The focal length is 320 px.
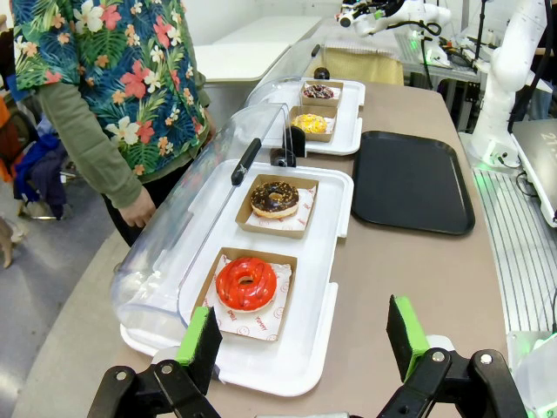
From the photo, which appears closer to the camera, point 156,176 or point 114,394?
point 114,394

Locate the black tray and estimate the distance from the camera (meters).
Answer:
(411,180), 0.662 meters

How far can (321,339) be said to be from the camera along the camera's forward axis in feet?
1.311

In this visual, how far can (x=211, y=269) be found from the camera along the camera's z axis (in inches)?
19.45

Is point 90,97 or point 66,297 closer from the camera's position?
point 90,97

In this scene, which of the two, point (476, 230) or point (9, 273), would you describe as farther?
point (9, 273)

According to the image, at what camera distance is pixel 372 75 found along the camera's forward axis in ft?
5.358

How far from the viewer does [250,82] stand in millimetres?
1178

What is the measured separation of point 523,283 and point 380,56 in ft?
4.643

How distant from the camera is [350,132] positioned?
806 millimetres

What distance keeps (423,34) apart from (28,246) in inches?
120.73

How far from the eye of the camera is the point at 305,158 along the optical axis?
0.745m

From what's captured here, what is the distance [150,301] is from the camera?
305 mm

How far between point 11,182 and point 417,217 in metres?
2.578

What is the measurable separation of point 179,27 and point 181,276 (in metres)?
0.663

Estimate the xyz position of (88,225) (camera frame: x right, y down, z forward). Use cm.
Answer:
(-130.0, 7.7, 189.0)

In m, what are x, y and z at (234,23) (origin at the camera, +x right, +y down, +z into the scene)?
(-0.359, -1.545, 2.237)

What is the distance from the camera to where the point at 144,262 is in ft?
1.086
